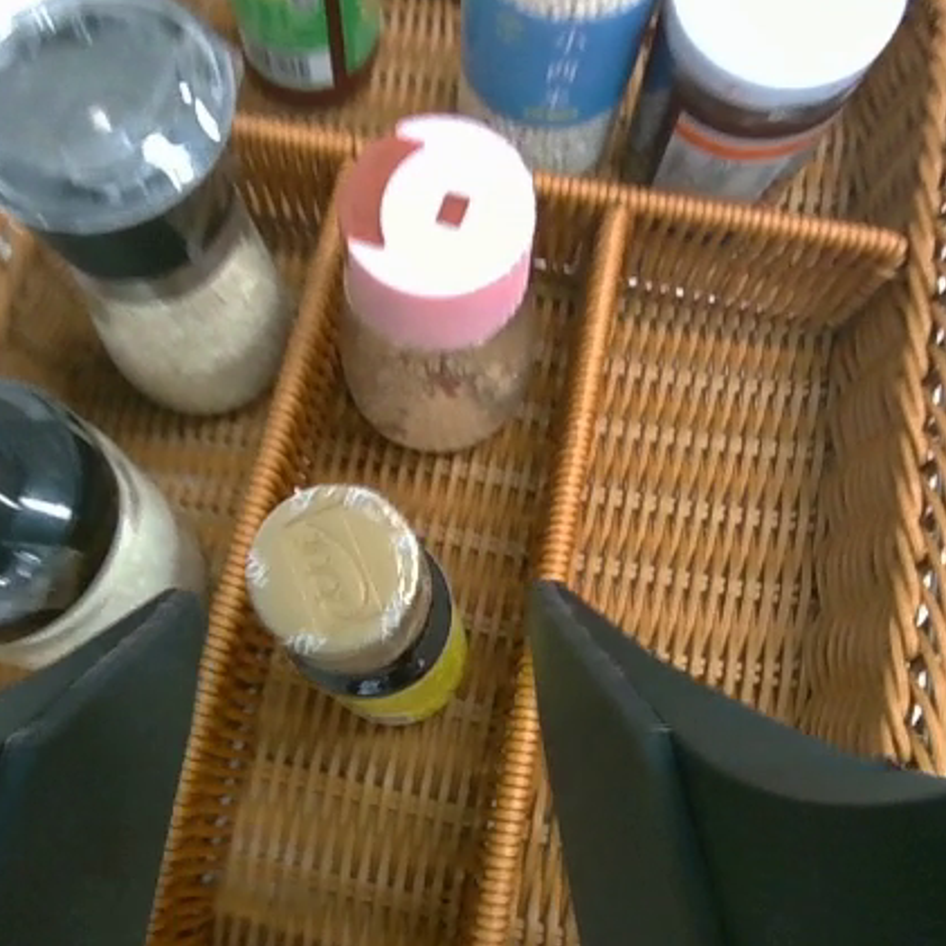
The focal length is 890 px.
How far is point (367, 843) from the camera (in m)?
0.270
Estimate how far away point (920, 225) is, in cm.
26.2
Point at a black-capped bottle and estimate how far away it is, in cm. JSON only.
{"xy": [1, 529], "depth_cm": 18.2}
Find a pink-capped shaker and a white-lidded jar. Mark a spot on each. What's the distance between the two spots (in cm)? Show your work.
Pink-capped shaker: pixel (437, 201), depth ≈ 20.7 cm
White-lidded jar: pixel (771, 28), depth ≈ 23.3 cm
Difference in the image plane ≈ 10.6 cm
Depth difference = 23.3 - 20.7 = 2.6 cm
Straight-line distance = √(difference in the image plane² + depth difference²) = √(10.6² + 2.6²) = 10.9 cm
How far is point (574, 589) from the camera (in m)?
0.290
